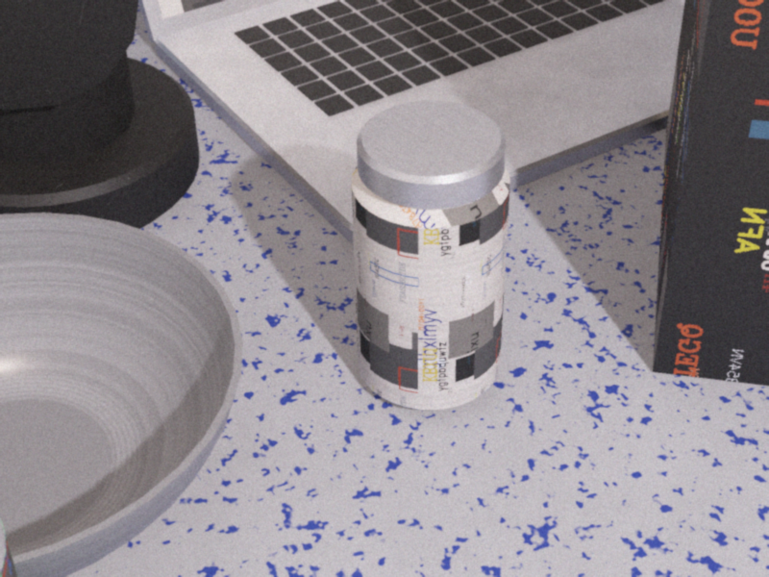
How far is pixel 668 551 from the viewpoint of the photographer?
0.497m

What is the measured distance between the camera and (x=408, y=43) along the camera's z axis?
0.772 m

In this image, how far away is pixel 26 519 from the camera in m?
0.508

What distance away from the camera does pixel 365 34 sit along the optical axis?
78.2 centimetres

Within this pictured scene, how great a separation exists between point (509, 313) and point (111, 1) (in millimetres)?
225

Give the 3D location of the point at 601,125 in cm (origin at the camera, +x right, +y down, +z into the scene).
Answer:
(11.5, -8.7, 70.3)

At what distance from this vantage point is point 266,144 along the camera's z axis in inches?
27.33

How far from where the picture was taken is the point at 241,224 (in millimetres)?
660

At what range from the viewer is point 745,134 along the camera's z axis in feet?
1.607

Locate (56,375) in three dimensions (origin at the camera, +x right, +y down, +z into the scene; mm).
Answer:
(-141, 37, 567)

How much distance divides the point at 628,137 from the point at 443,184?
0.254 m

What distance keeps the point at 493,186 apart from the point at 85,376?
198 mm

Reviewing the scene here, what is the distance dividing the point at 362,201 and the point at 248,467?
0.119 m

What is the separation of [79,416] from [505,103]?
301 millimetres

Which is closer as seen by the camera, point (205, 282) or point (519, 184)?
point (205, 282)

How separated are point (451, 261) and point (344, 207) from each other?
6.27 inches

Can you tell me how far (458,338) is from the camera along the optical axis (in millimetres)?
526

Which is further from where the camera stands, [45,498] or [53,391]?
[53,391]

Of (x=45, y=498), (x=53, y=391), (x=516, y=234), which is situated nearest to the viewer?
(x=45, y=498)

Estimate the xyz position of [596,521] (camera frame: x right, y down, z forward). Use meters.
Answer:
(0.082, 0.090, 0.508)

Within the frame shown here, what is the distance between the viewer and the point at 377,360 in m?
0.543

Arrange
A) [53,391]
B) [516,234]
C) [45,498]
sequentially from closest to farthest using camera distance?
[45,498]
[53,391]
[516,234]

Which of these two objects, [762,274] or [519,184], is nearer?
[762,274]
